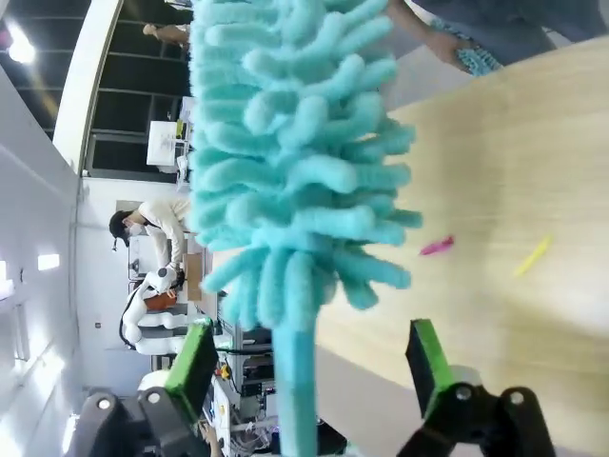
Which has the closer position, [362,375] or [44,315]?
[362,375]

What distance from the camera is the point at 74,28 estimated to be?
4841mm

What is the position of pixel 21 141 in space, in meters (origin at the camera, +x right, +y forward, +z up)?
(-2.770, 2.434, 0.925)

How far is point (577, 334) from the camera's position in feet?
1.174

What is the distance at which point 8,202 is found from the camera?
2306 mm

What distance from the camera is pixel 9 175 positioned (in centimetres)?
229.0

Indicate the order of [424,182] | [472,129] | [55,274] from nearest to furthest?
[472,129] < [424,182] < [55,274]

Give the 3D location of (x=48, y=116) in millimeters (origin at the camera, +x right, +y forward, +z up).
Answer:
(-4738, 4791, 2202)

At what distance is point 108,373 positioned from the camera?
5.342 m

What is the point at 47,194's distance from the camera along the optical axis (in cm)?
350.7

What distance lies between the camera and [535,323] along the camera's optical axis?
423mm

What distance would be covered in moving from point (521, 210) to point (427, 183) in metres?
0.214

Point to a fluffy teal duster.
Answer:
(296, 161)

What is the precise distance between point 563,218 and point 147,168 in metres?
6.584

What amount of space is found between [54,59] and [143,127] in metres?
2.483

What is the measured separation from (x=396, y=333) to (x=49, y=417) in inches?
184.11

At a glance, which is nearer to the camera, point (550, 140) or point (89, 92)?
point (550, 140)

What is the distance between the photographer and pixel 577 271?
0.369m
